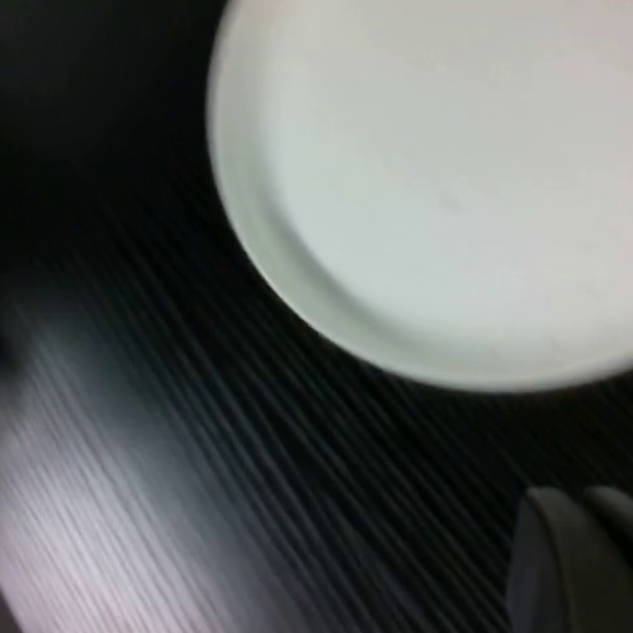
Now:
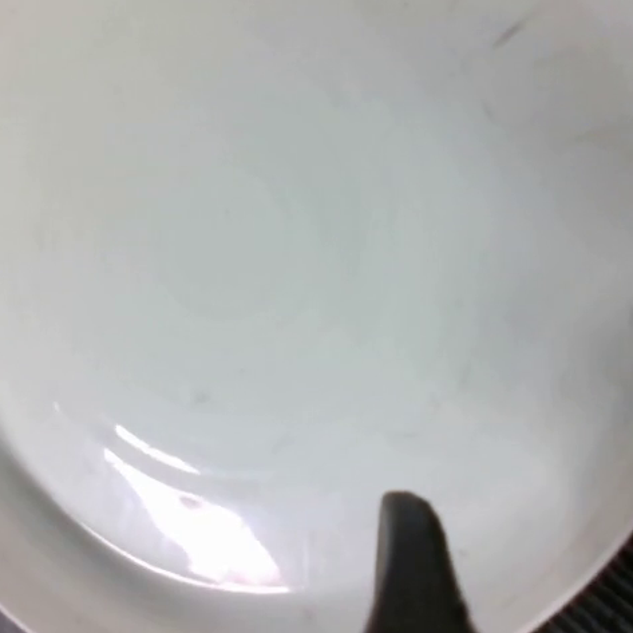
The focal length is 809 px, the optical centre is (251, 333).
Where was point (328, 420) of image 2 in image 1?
[524, 252]
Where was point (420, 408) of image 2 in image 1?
[592, 253]
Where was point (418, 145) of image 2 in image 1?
[630, 93]
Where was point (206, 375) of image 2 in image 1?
[442, 212]
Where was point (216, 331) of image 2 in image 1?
[457, 184]
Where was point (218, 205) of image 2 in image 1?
[481, 105]
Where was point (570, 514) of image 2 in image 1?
out of view
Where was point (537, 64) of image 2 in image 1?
out of view
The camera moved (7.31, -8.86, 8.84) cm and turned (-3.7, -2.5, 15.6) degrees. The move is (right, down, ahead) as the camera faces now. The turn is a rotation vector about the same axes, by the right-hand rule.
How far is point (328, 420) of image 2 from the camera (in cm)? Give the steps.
Same point in image 1: (524, 252)
Lens distortion: small
Corrected for the turn = (524, 252) rotated by (3.7, 2.5, -15.6) degrees = (527, 120)
Parallax in y = 120 − 420 = -300 px
Pixels from centre = 120 − 333 = -213 px
Depth = (focal length × move down − pixels from centre × move ahead) ÷ parallax = (809 × (-8.86) − (-213) × 8.84) ÷ (-300) = (-7167.74 − (-1882.92)) ÷ (-300) = -5284.82 ÷ (-300) = 17.6 cm
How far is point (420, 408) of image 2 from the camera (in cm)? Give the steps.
Same point in image 1: (592, 253)
Lens distortion: small
Corrected for the turn = (592, 253) rotated by (3.7, 2.5, -15.6) degrees = (596, 102)
Parallax in y = 102 − 408 = -306 px
Pixels from centre = 102 − 333 = -231 px
Depth = (focal length × move down − pixels from centre × move ahead) ÷ parallax = (809 × (-8.86) − (-231) × 8.84) ÷ (-306) = (-7167.74 − (-2042.04)) ÷ (-306) = -5125.7 ÷ (-306) = 16.8 cm
